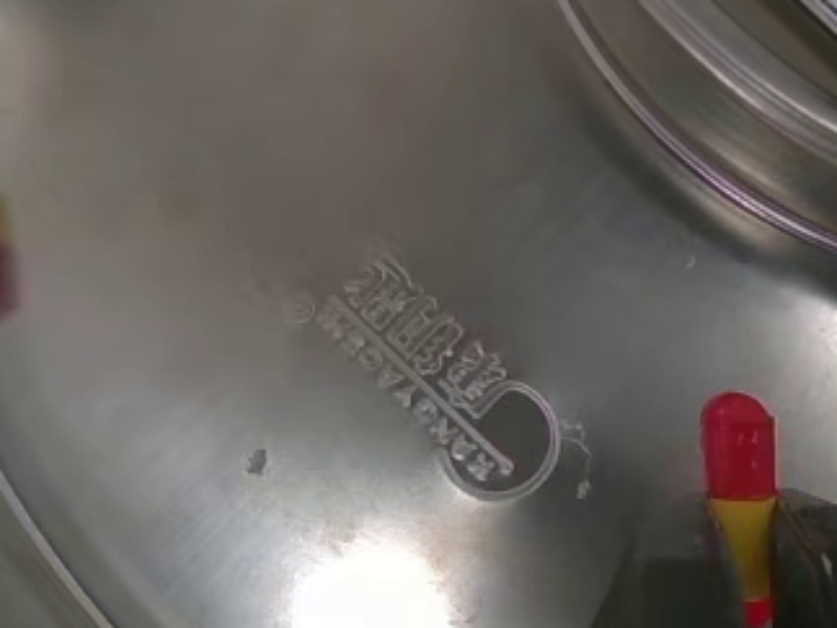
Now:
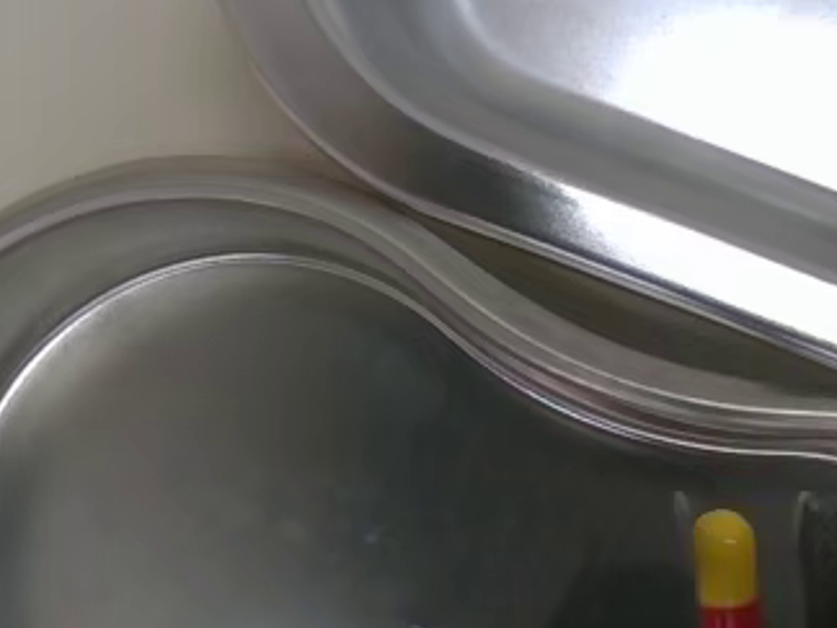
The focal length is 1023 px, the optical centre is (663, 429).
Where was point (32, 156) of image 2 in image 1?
out of view
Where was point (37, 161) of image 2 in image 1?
out of view
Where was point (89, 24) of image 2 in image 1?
out of view
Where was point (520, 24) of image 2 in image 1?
out of view
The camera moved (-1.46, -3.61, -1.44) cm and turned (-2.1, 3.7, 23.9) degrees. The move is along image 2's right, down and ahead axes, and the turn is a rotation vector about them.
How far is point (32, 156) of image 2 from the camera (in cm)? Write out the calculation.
Match in image 1: out of view, so can't triangulate
Depth ≈ 15.6 cm
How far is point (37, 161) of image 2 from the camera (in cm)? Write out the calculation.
Match in image 1: out of view, so can't triangulate
Depth ≈ 15.6 cm
